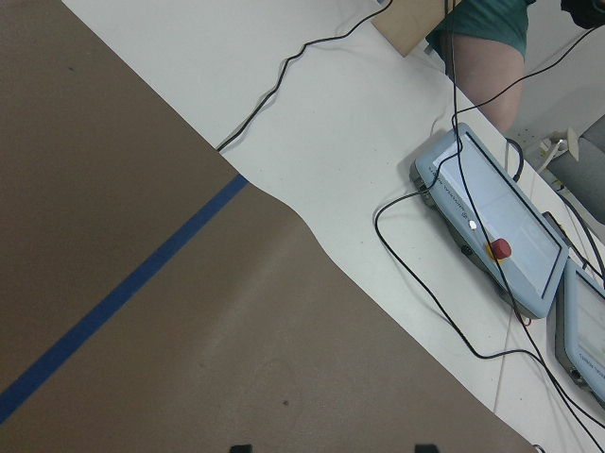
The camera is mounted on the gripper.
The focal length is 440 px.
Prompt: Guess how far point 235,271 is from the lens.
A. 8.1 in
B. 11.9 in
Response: B

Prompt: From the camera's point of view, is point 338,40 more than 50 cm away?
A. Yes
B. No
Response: A

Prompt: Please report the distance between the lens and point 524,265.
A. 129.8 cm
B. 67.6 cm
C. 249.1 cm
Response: B

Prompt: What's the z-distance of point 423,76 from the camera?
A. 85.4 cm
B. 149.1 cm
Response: A

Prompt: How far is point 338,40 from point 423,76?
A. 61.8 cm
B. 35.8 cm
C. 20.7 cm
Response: C

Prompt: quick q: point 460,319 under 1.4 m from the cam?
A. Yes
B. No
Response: A

